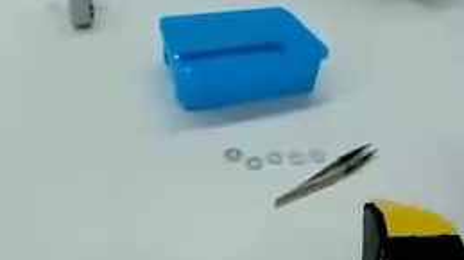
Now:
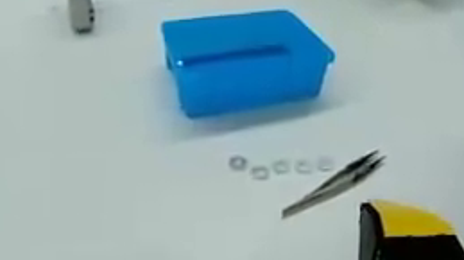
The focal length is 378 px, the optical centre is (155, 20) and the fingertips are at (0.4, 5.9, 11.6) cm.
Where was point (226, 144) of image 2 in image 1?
[222, 136]
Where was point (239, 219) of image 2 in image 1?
[233, 212]
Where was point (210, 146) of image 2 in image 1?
[206, 138]
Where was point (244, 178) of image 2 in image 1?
[239, 169]
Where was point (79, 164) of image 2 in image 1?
[78, 155]
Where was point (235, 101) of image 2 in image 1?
[231, 95]
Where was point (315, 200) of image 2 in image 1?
[308, 190]
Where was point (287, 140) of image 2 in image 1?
[281, 133]
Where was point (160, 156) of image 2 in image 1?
[156, 150]
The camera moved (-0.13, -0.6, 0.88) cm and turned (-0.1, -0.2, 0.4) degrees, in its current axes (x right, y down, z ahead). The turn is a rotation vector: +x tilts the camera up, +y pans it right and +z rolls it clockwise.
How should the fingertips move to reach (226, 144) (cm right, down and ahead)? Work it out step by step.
Same point in image 1: (222, 136)
Lens distortion: small
Without the rotation = (222, 136) rotated by (0.1, 0.2, -0.4) degrees = (224, 135)
Disparity in y = 135 - 144 = -9 px, too small to triangulate
Estimated depth: about 33.0 cm
Right of the camera: about 6.5 cm
Down from the camera: about 11.4 cm
From the fingertips = (right, down, depth) - fingertips = (6.5, 11.4, 33.0) - (0.4, 5.9, 11.6) = (6.1, 5.5, 21.4) cm
Between the fingers? no
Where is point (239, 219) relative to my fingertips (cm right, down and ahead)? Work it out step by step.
Same point in image 1: (233, 212)
Lens distortion: too large to triangulate
Estimated depth: about 25.5 cm
Right of the camera: about 6.4 cm
Down from the camera: about 15.2 cm
From the fingertips = (right, down, depth) - fingertips = (6.4, 15.2, 25.5) - (0.4, 5.9, 11.6) = (6.0, 9.3, 13.9) cm
Between the fingers? no
